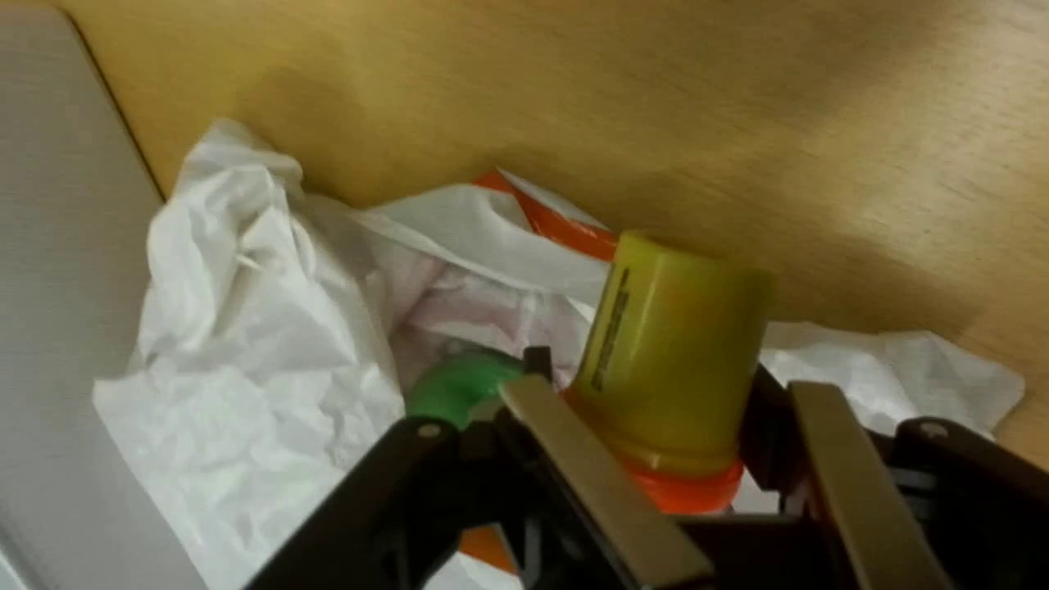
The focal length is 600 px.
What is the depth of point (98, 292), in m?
0.321
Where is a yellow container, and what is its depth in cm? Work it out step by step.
Position in the image: (680, 361)
Edges: (583, 352), (747, 401)
Apparent size = sqrt((747 - 583)^2 + (401 - 352)^2) = 171 px
Physical size ≈ 3.9 cm
Distance from the camera = focal length * physical size / apparent size = 600 * 3.9 / 171 = 13.7 cm
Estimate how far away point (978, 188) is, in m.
0.220
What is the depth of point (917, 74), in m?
0.212
